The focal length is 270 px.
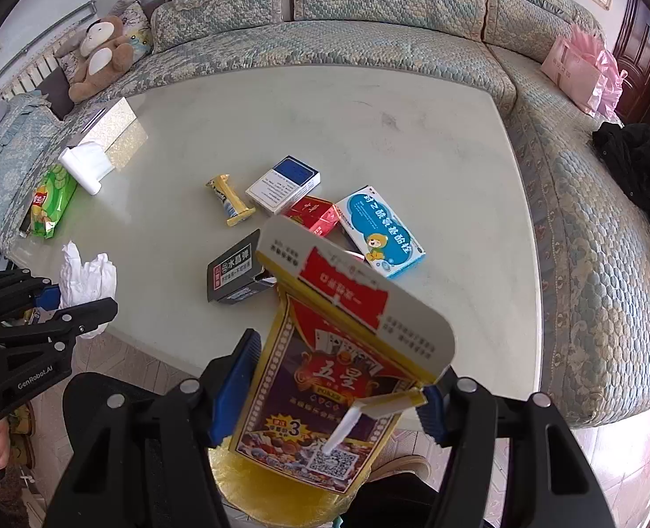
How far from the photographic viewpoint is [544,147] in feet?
1.646

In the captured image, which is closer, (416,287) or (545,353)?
(416,287)

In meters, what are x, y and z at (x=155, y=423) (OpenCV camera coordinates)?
(-0.051, 0.048, 0.059)

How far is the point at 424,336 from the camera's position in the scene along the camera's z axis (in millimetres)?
65

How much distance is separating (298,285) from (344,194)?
0.298m

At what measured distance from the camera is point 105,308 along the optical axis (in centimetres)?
14.2

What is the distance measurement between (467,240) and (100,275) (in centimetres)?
38.1

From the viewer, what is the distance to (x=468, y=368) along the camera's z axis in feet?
0.821

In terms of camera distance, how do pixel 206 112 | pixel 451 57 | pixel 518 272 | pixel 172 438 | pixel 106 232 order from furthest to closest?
pixel 451 57
pixel 206 112
pixel 106 232
pixel 518 272
pixel 172 438

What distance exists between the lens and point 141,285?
32.5cm

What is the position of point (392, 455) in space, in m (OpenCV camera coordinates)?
(0.178, 0.513, 0.580)

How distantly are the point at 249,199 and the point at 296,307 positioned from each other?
0.290m

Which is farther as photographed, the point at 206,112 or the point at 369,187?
the point at 206,112

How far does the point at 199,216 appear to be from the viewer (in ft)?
1.189

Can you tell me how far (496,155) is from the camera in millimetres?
377

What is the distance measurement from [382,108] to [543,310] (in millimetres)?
558

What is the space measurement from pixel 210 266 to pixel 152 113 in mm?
570

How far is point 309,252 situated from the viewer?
7.7 cm

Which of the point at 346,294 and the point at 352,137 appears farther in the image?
the point at 352,137

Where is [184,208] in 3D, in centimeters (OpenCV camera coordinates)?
(-21.5, -8.5, 37.2)

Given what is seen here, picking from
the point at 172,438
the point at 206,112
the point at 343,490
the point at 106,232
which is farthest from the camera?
the point at 206,112

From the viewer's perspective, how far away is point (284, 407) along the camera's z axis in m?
0.092

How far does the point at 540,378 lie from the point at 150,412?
0.368m
